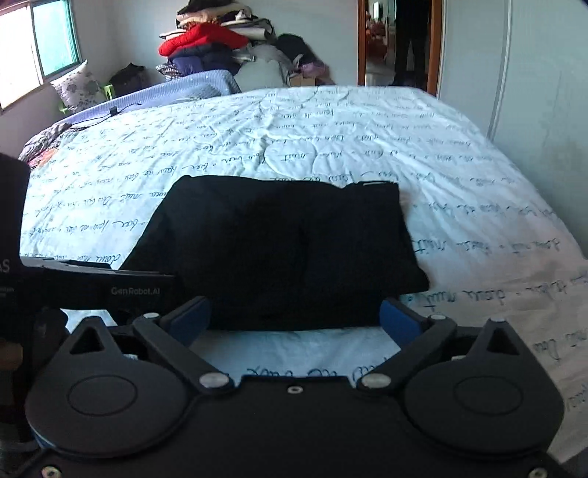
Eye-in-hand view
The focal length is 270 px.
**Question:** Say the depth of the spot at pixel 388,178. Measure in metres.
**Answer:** About 0.338 metres.

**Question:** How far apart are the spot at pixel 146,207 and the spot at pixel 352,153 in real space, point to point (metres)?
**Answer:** About 0.312 metres.

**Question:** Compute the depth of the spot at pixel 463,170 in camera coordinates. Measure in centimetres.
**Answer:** About 34.1 centimetres.

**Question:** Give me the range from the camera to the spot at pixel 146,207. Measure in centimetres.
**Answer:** About 34.7 centimetres.

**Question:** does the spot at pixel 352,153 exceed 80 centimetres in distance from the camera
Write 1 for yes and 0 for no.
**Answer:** 0

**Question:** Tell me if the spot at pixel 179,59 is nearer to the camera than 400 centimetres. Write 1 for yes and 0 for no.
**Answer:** 1

